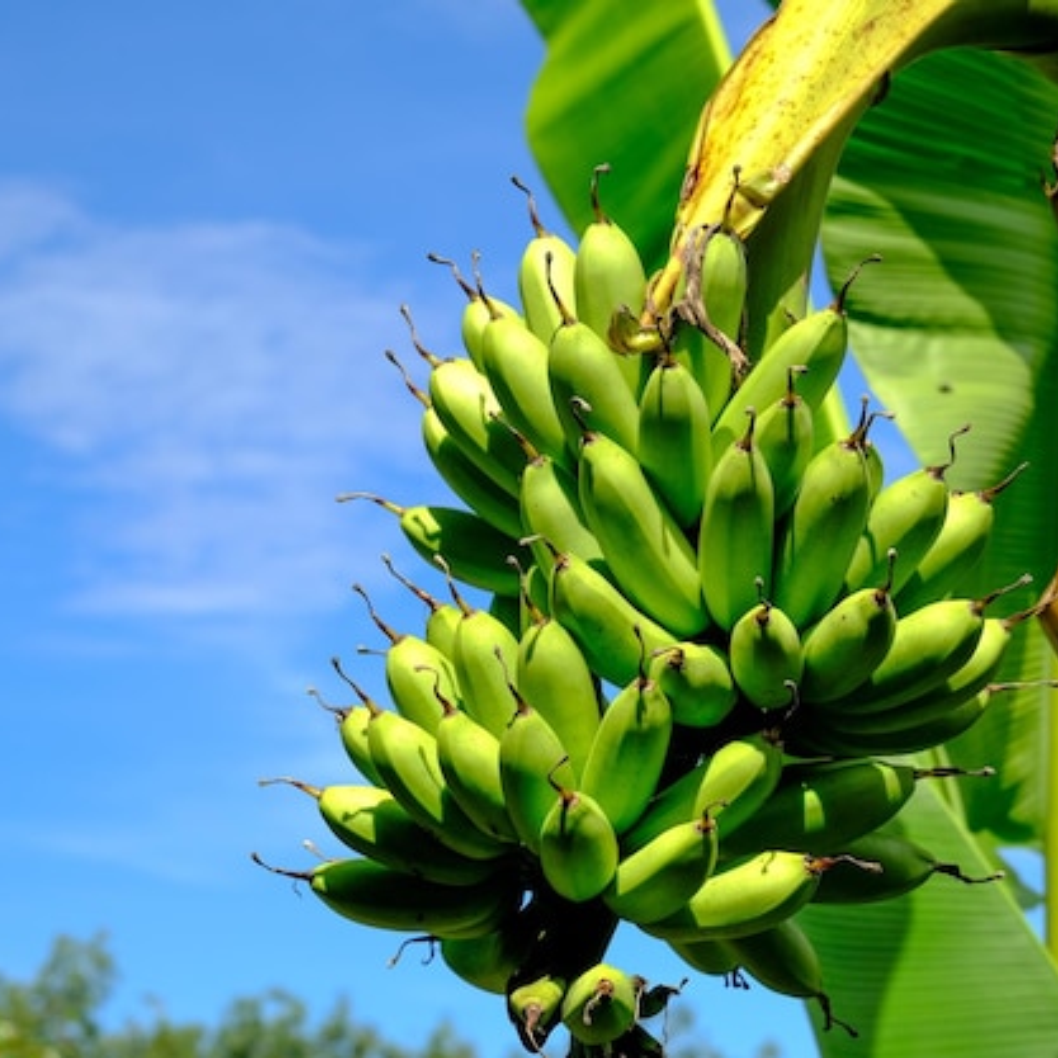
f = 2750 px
What's the depth of the surface at 455,777 in this frame? (in centimeters)

130cm

Find the depth of the banana bunch at pixel 653,650. (in centimeters)

134cm

What's the distance from my viewpoint to the green banana at pixel 404,899? (in centimeters)

137cm

How far off is the green banana at pixel 404,899 from the banana bunch at pixel 653,650? (in centimeters)

18cm

What's the distance from my viewpoint to the surface at 475,770? (in centimeters)

130cm

